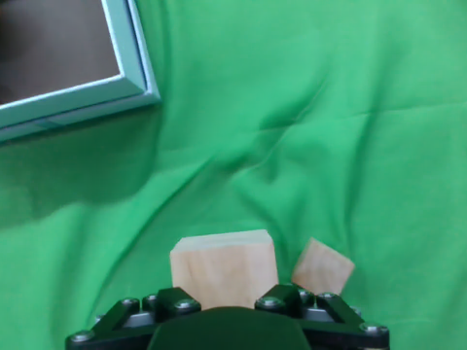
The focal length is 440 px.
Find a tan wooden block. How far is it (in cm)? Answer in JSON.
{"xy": [324, 268], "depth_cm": 28.9}
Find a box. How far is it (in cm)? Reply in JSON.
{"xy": [62, 69], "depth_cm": 31.5}
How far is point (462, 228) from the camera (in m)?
0.316
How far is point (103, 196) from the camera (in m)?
0.317
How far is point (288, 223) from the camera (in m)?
0.316
